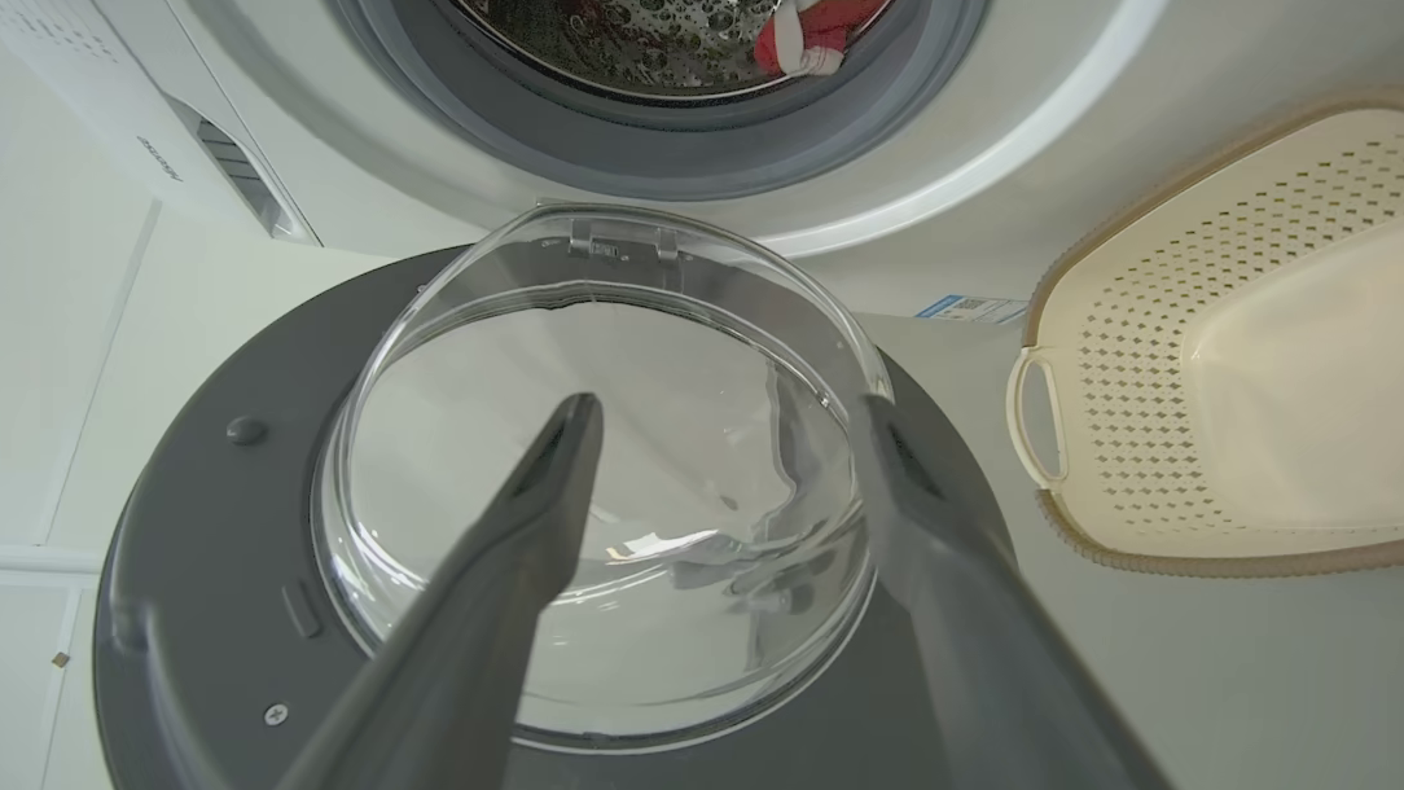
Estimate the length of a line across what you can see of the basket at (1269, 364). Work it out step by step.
True size ~ 24.9 cm
Endpoints: (1269, 128), (1269, 575)
Apparent size = 575 - 128 = 447 px
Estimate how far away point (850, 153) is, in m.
0.396
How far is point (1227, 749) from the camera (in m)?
0.425
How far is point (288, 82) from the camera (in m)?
0.362
